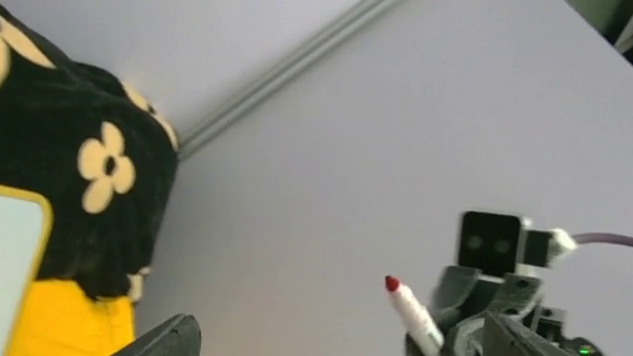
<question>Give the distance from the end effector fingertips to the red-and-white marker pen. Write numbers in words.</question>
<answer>seven centimetres</answer>
